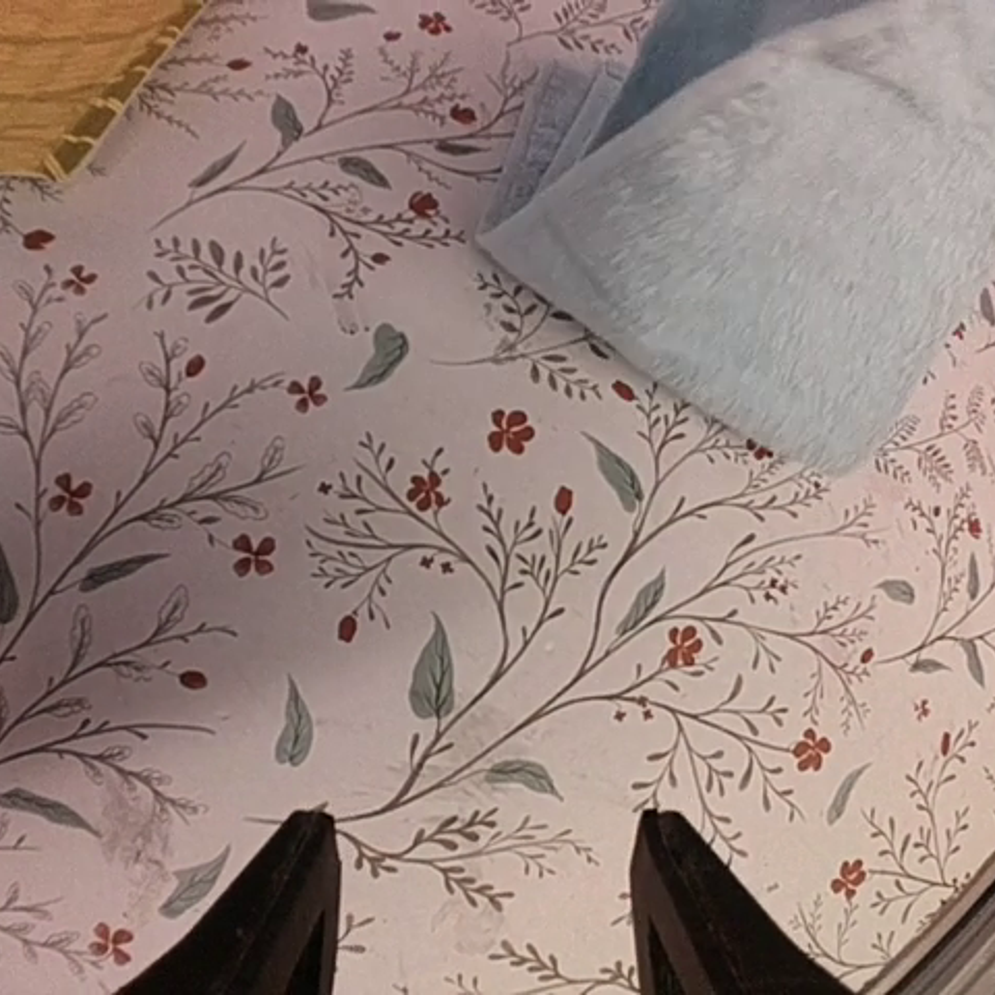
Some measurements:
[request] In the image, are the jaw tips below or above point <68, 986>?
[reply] above
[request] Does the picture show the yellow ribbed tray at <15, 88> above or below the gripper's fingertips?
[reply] above
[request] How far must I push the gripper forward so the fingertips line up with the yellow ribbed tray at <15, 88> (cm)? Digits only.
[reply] 18.1
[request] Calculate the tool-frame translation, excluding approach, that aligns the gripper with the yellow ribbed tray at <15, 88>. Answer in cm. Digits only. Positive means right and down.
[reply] -17.9, -13.9
